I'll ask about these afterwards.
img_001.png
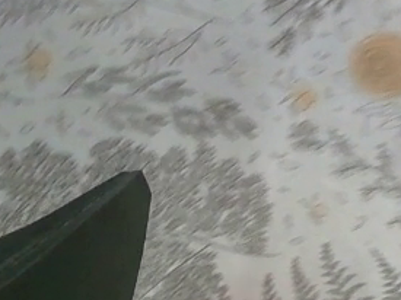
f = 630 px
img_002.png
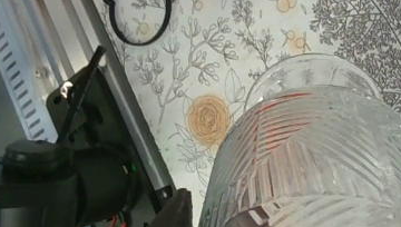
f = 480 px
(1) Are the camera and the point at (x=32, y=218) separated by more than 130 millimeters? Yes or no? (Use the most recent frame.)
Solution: Yes.
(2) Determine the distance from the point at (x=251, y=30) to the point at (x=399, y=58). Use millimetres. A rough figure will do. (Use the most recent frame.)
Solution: 107
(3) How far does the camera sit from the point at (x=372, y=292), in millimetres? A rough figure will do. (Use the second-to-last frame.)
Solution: 360
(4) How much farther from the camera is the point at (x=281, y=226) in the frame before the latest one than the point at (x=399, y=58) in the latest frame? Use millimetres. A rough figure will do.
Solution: 53
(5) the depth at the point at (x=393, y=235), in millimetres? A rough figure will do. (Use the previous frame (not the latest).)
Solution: 359
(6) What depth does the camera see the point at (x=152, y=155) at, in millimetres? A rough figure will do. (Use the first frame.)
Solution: 357
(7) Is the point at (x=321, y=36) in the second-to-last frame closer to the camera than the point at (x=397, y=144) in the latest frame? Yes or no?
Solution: No.
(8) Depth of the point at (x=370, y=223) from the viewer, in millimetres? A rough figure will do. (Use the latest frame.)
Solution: 91
